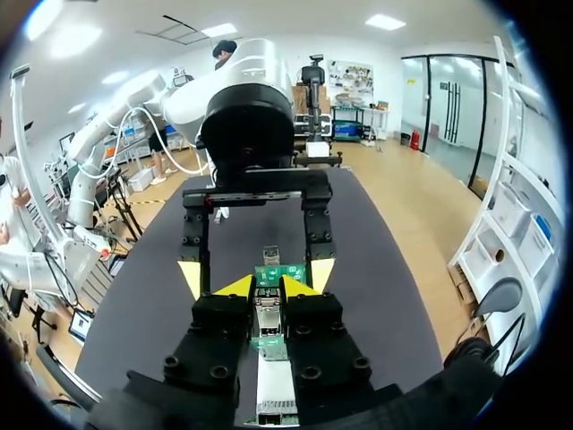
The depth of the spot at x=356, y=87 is 3096 mm.
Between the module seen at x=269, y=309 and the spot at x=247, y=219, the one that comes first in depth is the module seen at x=269, y=309.
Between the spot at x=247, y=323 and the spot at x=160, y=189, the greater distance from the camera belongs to the spot at x=160, y=189.
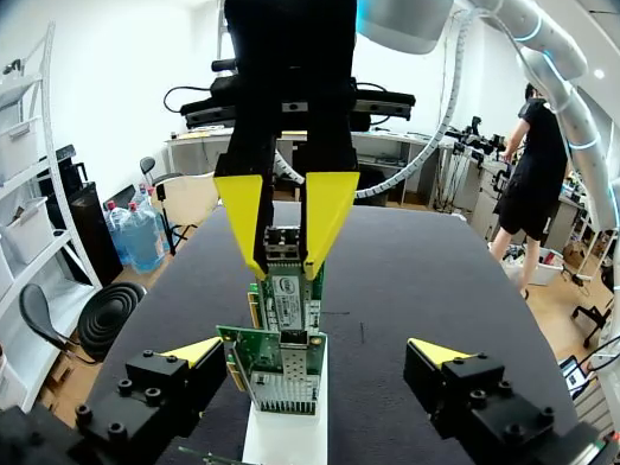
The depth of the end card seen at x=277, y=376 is 154 mm.
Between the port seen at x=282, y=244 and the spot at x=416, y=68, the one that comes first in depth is the port seen at x=282, y=244.
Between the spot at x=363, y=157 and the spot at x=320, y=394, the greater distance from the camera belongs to the spot at x=363, y=157.
